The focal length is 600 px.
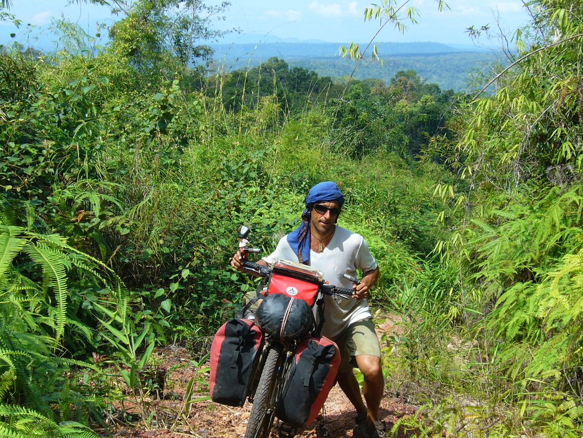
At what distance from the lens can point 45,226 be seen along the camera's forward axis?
4.65 metres

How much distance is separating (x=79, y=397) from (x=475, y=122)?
4.08m

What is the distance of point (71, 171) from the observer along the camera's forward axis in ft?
16.8

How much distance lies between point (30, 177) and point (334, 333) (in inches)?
112

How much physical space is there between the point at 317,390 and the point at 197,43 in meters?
22.4

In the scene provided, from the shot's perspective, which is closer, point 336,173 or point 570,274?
point 570,274

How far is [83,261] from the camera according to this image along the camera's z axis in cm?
370

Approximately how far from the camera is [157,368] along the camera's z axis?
4.28 metres

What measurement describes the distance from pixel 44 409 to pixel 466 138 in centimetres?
418

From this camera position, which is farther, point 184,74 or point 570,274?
point 184,74

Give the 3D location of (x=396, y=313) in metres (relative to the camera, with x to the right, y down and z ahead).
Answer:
(1.05, 0.95, 6.07)

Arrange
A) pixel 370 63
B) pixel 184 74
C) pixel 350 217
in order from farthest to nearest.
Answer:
1. pixel 184 74
2. pixel 350 217
3. pixel 370 63

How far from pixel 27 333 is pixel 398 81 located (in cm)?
3479

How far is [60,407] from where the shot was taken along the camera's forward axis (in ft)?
9.17

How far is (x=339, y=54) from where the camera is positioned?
5495 mm

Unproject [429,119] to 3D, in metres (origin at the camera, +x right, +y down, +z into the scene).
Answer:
(5.88, -4.21, 25.73)

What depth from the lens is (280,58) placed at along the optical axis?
12301 millimetres

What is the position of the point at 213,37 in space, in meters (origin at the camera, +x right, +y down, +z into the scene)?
(-3.09, -7.17, 23.93)

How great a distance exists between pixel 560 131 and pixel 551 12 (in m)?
1.13

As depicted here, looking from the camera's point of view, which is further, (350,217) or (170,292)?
(350,217)

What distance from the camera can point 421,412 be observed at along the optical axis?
4.24m

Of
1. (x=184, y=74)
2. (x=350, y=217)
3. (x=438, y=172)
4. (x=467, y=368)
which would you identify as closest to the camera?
(x=467, y=368)

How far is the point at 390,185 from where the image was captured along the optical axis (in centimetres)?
940
